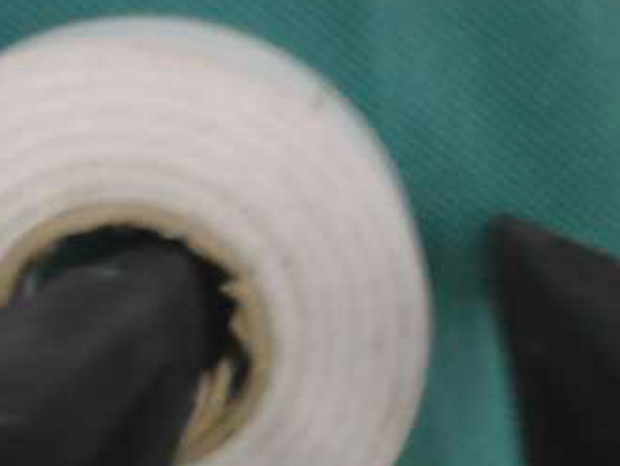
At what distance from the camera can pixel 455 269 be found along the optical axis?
0.167 m

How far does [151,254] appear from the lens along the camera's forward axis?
0.152 metres

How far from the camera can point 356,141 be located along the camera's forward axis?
0.143 m

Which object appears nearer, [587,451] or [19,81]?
[587,451]

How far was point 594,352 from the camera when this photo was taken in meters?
0.122

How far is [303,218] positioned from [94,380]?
0.038 meters

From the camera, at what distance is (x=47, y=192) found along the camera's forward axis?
145 millimetres

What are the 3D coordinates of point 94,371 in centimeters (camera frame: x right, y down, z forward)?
(-2.1, 1.4, 11.8)

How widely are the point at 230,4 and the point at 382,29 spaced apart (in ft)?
0.066

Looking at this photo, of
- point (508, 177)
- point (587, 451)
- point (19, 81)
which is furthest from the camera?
point (508, 177)

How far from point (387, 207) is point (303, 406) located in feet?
0.093

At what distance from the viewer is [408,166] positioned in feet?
0.531

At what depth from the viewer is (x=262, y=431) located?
154mm

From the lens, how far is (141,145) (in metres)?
0.143

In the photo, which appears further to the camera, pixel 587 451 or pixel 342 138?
pixel 342 138

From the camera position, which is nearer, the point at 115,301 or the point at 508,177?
the point at 115,301

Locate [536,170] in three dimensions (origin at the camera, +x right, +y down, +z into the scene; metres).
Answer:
(0.031, -0.009, 0.162)

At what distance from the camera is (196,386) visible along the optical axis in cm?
15.5

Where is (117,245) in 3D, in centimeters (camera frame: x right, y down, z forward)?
(-2.5, 0.2, 15.5)

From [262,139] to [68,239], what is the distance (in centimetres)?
2.9

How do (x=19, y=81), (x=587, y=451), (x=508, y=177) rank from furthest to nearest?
(x=508, y=177) > (x=19, y=81) > (x=587, y=451)

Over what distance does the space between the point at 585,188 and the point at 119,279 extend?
0.212ft

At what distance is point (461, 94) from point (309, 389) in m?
0.044
